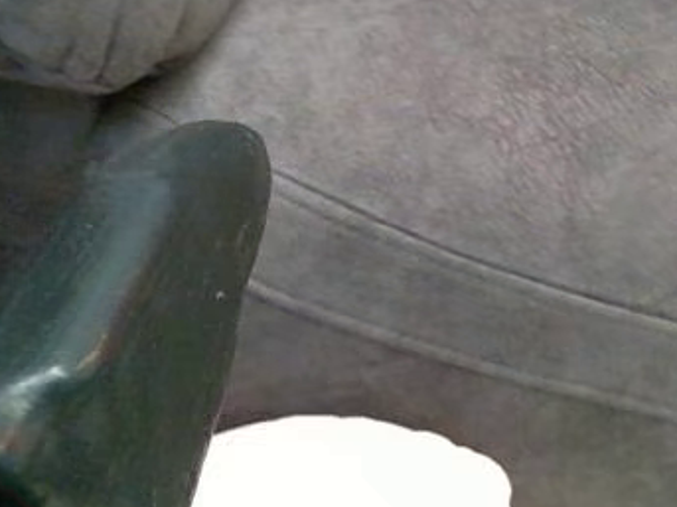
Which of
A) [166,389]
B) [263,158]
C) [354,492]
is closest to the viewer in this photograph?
[166,389]

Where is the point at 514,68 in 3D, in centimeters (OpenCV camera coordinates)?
(6.8, -7.2, 29.7)

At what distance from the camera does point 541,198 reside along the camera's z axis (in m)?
0.281

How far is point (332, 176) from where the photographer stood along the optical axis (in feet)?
0.937

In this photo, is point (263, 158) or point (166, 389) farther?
point (263, 158)

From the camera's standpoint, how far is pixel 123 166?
81 mm

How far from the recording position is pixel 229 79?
295 mm

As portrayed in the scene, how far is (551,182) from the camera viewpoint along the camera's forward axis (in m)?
0.281

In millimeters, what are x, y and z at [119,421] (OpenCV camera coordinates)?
(-17, 13, 64)

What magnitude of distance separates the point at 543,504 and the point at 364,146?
0.583 ft

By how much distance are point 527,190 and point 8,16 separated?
0.176 m

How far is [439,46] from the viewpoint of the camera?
0.991 feet

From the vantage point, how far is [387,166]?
11.22 inches

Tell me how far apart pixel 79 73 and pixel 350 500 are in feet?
0.583

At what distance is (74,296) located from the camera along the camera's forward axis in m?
0.062

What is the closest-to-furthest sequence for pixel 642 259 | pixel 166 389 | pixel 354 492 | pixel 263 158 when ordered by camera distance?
pixel 166 389 → pixel 263 158 → pixel 642 259 → pixel 354 492

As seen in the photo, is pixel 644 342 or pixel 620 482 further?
pixel 620 482

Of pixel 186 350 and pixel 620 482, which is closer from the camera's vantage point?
pixel 186 350

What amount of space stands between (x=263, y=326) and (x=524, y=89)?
13.3cm

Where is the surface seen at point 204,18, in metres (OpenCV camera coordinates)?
(-0.047, -0.084, 0.282)

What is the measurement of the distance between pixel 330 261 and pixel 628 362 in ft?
0.384

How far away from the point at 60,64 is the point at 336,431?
16.6cm

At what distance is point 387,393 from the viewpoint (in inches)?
12.35
